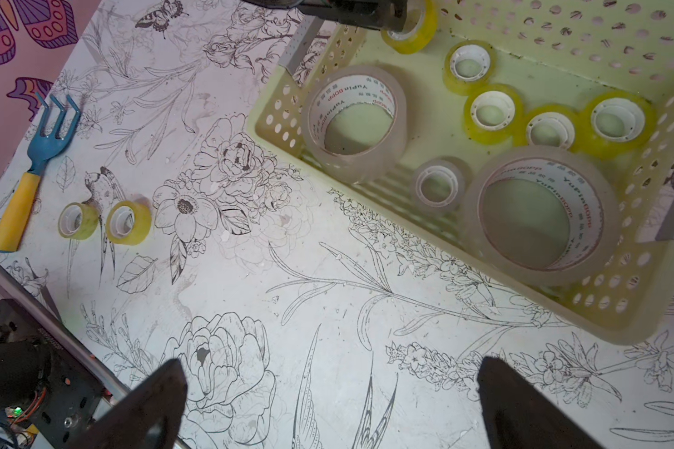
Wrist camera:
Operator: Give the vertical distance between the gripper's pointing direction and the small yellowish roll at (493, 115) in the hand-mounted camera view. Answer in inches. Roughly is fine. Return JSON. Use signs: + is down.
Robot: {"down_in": -1}
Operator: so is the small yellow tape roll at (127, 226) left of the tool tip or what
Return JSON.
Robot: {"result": true}
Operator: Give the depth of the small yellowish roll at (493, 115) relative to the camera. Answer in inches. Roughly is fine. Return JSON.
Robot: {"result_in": 11}
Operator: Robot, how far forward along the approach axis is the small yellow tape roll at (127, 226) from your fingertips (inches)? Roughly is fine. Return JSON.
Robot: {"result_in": 10}
